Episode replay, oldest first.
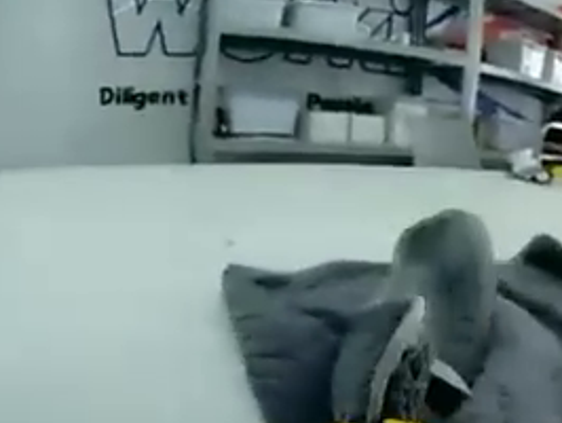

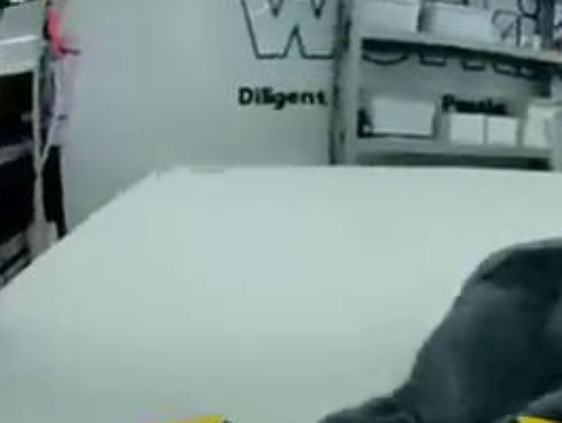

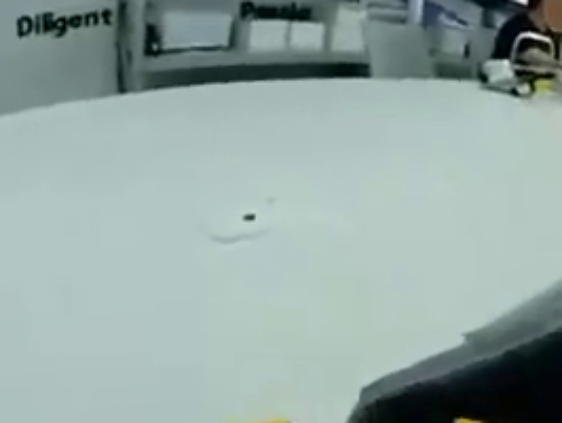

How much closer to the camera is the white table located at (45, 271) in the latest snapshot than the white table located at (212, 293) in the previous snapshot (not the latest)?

15 cm

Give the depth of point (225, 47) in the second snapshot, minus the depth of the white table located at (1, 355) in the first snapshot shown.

235 cm

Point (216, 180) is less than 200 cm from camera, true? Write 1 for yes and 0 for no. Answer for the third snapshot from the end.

1

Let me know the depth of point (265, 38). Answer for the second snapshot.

260 cm

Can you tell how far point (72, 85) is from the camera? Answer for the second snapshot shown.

240 cm

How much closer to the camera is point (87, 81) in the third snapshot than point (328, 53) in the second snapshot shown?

42 cm

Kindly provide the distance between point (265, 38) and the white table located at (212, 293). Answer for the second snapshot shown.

247 cm

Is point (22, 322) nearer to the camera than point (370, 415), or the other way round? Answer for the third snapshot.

Point (370, 415)

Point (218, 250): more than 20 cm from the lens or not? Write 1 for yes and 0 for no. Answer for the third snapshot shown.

1

